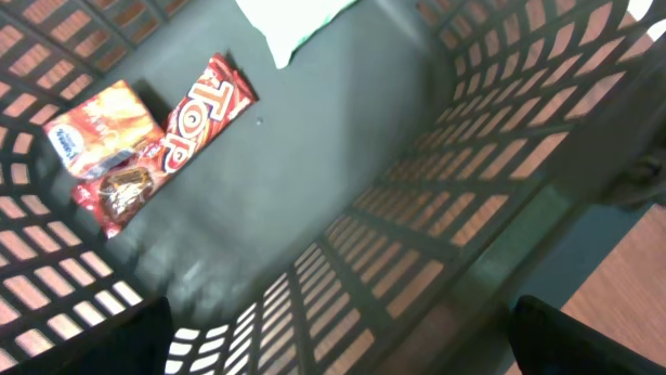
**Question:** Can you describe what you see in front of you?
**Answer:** I'm looking down into a dark plastic basket with slotted sides. Inside are a red wrapper marked TOP, a small orange packet touching it, and a pale item partly cut off at the top edge. Dark gripper parts show at the bottom of the view, and a brownish surface is visible beyond the basket.

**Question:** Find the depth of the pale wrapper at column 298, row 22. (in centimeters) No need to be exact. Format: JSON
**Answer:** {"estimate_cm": 30}

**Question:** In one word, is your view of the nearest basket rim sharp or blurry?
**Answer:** Blurry

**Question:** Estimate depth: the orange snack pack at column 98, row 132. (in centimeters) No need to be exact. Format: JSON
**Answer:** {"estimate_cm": 24}

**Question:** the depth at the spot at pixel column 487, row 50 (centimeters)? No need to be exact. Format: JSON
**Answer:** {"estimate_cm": 28}

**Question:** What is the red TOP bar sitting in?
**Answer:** A dark perforated plastic basket

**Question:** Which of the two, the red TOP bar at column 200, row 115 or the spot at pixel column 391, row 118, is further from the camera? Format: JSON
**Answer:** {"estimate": "spot at pixel column 391, row 118"}

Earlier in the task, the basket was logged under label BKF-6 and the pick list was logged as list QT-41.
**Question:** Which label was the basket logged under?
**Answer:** The basket was logged under label BKF-6.

